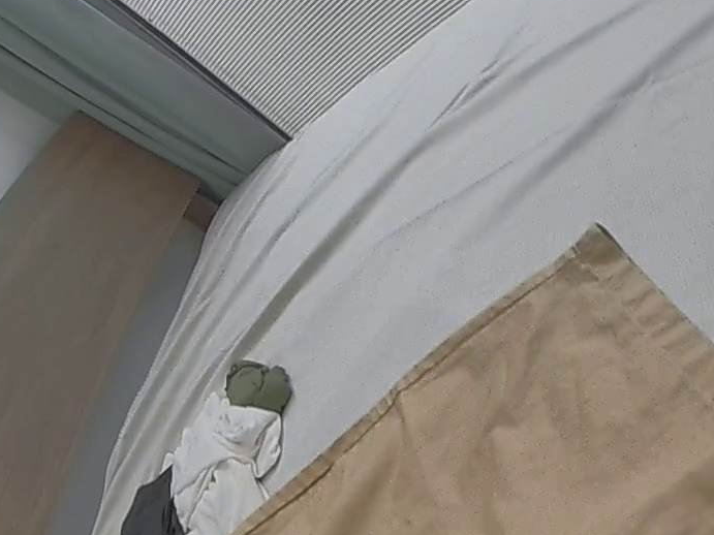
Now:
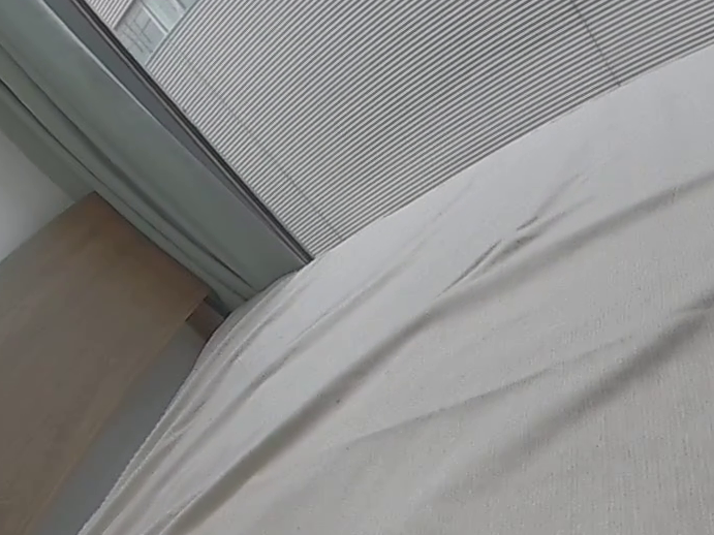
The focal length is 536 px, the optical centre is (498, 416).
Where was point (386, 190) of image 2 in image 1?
[354, 61]
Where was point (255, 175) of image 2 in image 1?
[229, 66]
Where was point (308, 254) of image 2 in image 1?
[287, 133]
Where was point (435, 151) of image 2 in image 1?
[395, 19]
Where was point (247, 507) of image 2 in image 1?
[297, 315]
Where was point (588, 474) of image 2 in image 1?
[548, 209]
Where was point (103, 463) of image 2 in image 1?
[138, 346]
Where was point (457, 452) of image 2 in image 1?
[459, 223]
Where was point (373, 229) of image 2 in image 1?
[349, 97]
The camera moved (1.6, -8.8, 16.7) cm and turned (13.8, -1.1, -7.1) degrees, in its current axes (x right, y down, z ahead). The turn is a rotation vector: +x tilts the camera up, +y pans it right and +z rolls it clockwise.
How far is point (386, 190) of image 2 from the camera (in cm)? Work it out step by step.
In image 1: (354, 61)
Lens distortion: too large to triangulate
Depth ≈ 109.1 cm
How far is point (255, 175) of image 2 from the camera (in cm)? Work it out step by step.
In image 1: (229, 66)
Lens distortion: too large to triangulate
Depth ≈ 110.7 cm
